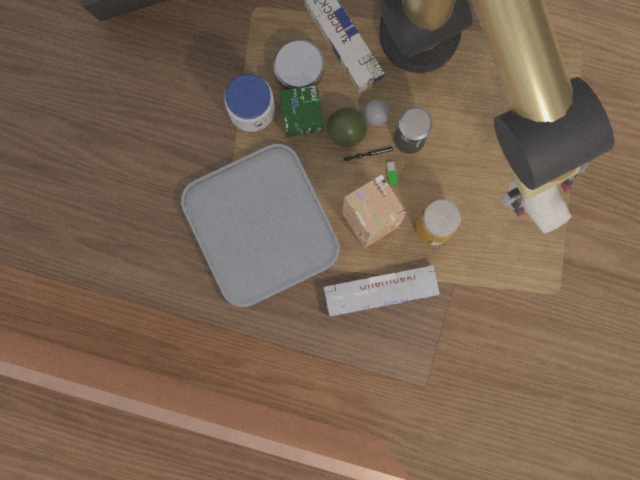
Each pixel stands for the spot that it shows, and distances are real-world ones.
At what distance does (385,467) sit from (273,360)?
78.8 centimetres

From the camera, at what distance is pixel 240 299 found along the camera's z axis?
1.887 metres

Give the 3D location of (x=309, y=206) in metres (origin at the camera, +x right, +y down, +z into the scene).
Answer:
(-0.018, -0.056, 1.903)

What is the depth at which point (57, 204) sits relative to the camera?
190.7cm

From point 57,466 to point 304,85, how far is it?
119.7cm

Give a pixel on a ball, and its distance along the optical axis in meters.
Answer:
[376,113], 1.879 meters

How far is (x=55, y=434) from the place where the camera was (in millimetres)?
2611

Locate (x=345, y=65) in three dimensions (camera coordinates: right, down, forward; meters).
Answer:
(0.042, -0.289, 1.891)

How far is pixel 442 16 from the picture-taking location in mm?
1726

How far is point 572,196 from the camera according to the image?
8.745 feet

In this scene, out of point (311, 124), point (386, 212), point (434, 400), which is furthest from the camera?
point (434, 400)

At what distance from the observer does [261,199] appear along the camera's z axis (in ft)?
6.246

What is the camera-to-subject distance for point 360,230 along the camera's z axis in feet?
5.835

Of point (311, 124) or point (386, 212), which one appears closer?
point (386, 212)

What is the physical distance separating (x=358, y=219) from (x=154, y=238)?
0.386m

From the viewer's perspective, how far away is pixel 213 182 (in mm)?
1907

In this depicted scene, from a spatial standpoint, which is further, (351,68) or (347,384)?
(347,384)

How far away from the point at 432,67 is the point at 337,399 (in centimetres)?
98.3
